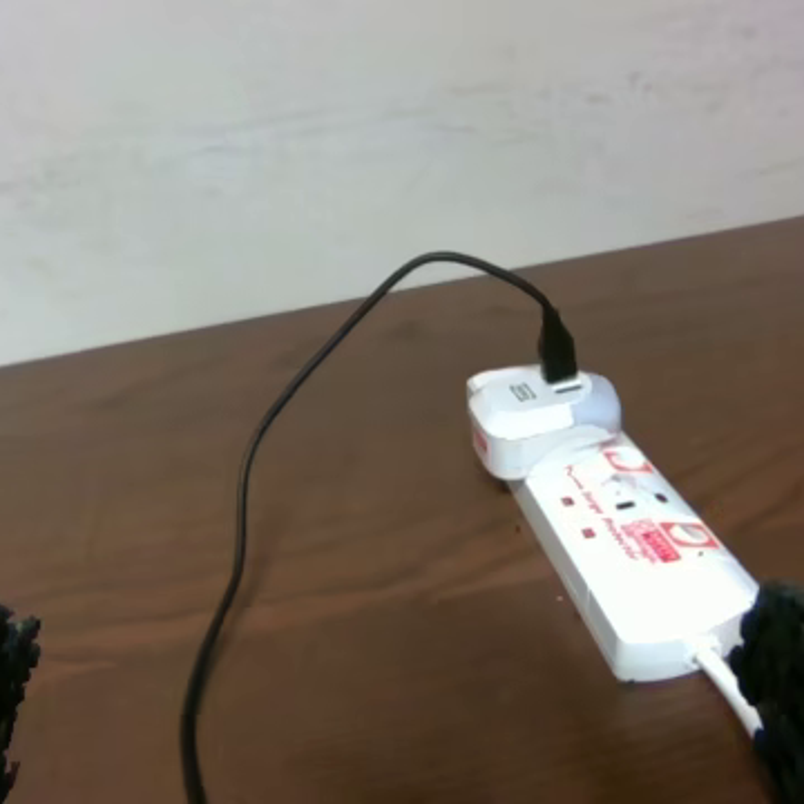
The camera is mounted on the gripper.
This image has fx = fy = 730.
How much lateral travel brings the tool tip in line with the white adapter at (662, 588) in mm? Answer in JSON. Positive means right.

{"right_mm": 116}

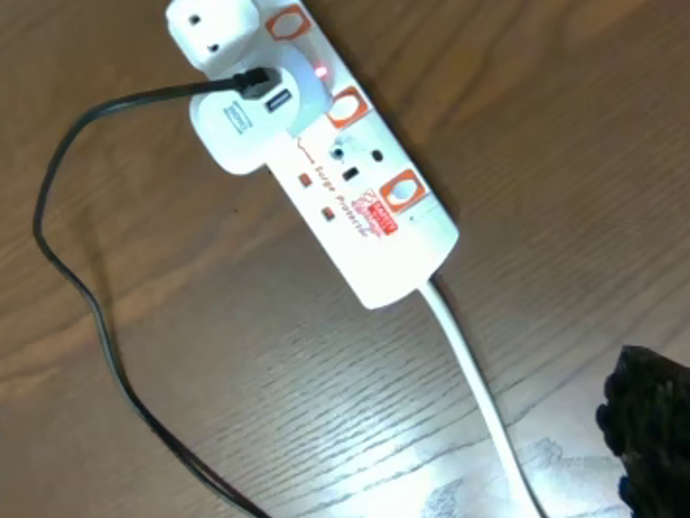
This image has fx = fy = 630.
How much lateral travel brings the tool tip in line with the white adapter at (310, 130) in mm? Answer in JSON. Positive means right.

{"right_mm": 21}

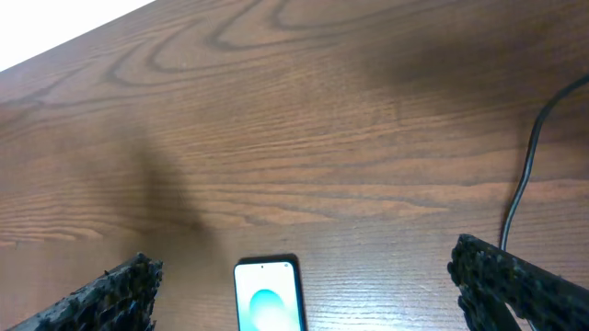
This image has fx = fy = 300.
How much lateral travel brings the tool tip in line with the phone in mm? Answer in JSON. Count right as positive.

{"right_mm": -25}

